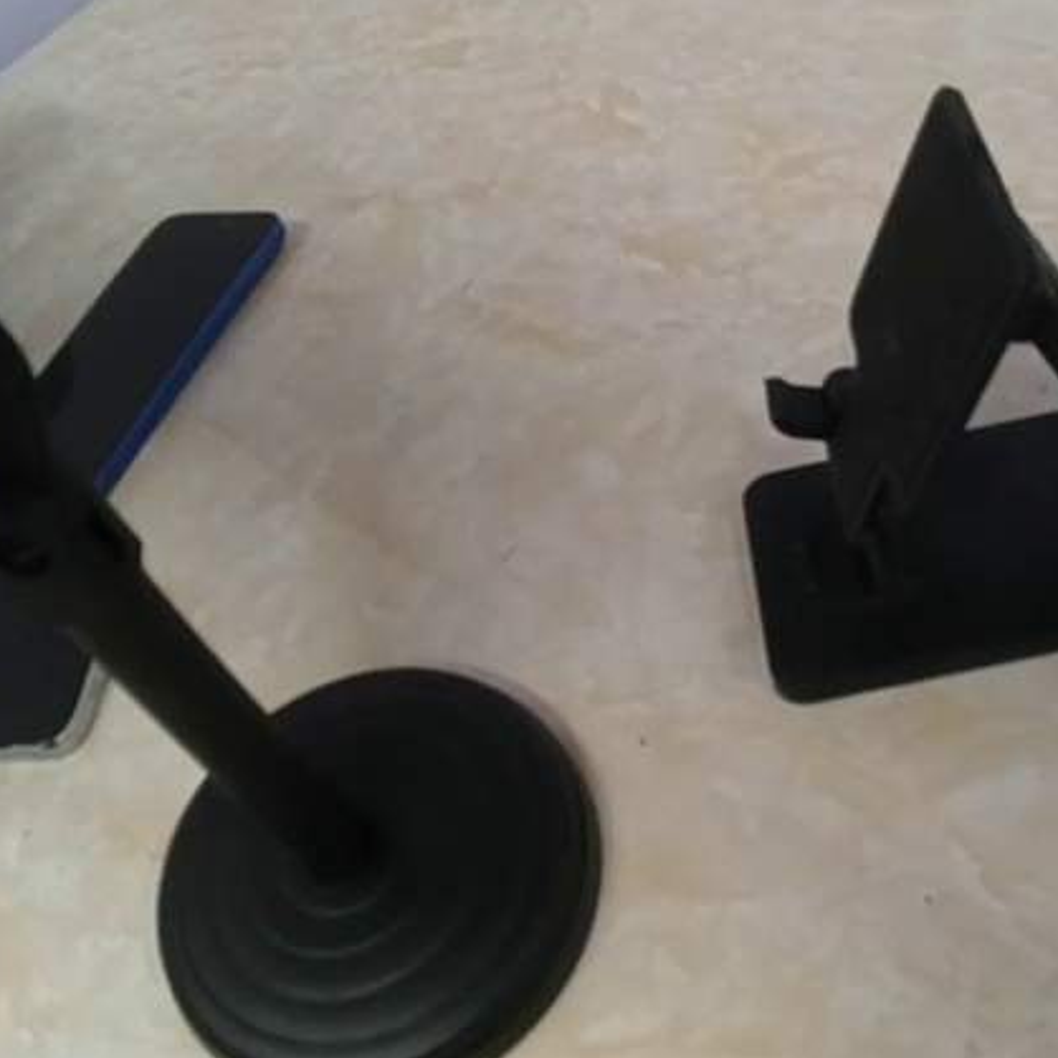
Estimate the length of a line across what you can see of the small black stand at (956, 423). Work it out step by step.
Real size ≈ 11.6 cm
Edge pixels: (903, 176), (1007, 658)
Size in pixels = √((1007 − 903)² + (658 − 176)²) = 493 px
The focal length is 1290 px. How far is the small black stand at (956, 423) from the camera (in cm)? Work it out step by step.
Depth = focal length × real size / size in pixels = 1290 × 11.6 / 493 = 30.4 cm
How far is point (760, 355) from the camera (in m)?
0.394
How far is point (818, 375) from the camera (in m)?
0.383
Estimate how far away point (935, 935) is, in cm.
26.8
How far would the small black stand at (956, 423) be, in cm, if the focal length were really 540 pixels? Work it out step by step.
Depth = focal length × real size / size in pixels = 540 × 11.6 / 493 = 12.7 cm
